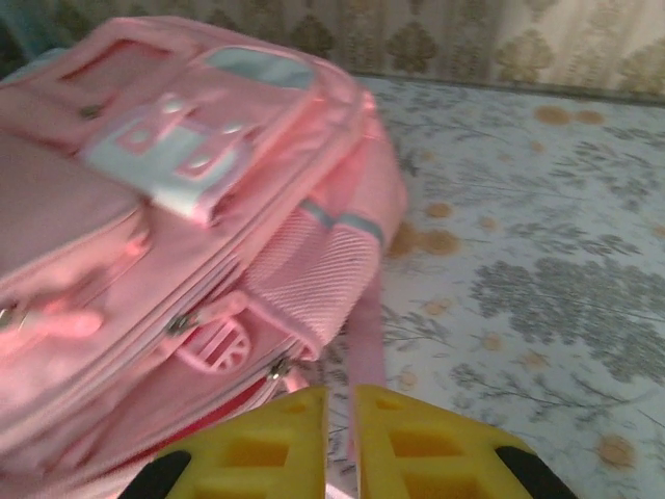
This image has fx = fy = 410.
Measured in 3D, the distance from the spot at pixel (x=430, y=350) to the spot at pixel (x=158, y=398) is 18.0 cm.
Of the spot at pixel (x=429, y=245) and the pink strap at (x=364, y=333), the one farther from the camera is the spot at pixel (x=429, y=245).
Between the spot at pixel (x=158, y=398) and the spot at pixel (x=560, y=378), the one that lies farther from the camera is the spot at pixel (x=560, y=378).
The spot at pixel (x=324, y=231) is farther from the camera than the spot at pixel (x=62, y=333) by 8.8 cm.
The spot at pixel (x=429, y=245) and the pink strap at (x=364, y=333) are 10.2 cm apart.
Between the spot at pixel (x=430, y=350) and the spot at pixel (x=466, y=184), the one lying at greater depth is the spot at pixel (x=466, y=184).
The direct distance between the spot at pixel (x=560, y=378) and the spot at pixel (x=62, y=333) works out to 29.7 cm.
